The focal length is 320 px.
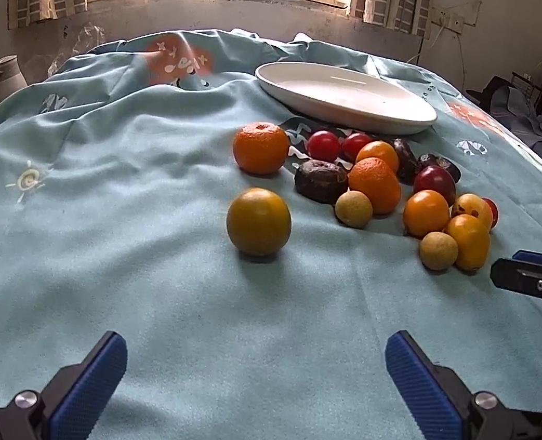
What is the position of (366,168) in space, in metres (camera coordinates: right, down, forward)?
(0.071, -0.039, 0.229)

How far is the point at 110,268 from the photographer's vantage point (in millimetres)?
166

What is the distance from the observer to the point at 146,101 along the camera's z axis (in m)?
0.318

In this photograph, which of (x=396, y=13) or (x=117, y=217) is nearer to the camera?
(x=117, y=217)

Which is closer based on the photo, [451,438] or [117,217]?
[451,438]

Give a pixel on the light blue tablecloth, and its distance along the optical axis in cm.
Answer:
(150, 328), 14.3 cm

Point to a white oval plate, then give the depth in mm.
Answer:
(346,97), 451 mm

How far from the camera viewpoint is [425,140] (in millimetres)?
371

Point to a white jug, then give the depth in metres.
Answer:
(9, 73), 0.641 metres

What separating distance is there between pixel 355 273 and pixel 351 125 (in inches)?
7.82

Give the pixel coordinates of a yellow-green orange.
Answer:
(258, 221)

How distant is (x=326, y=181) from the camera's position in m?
0.234

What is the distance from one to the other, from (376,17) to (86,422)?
1.205 meters

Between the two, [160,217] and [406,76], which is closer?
[160,217]

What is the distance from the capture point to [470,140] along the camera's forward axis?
0.393 metres

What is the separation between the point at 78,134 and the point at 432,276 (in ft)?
1.088

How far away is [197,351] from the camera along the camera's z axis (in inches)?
5.42

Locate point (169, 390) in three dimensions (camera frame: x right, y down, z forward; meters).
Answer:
(-0.043, 0.073, 0.119)

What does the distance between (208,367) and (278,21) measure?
4.163 ft

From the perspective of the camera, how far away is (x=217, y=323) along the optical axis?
0.497 ft

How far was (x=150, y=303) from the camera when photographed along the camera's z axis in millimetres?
154
